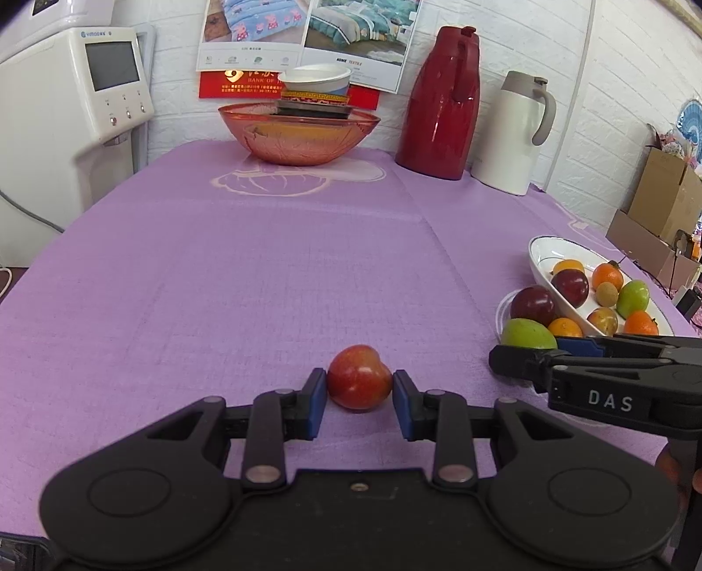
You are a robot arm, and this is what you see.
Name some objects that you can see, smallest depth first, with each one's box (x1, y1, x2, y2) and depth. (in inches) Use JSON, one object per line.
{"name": "green fruit", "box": [501, 318, 557, 349], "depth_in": 7.3}
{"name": "orange fruit", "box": [548, 318, 584, 338], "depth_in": 8.1}
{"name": "green fruit", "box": [616, 280, 650, 319], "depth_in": 9.7}
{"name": "orange fruit", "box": [552, 259, 584, 275], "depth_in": 10.7}
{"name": "orange fruit", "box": [590, 260, 623, 291], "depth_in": 10.9}
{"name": "white bowl", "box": [528, 236, 674, 336], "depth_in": 12.3}
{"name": "white bowl", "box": [278, 64, 351, 95], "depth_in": 15.0}
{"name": "red plastic bowl", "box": [219, 102, 380, 166], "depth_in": 15.4}
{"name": "white thermos jug", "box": [471, 71, 556, 195], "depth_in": 19.1}
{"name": "red thermos jug", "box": [395, 26, 480, 180], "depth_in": 20.0}

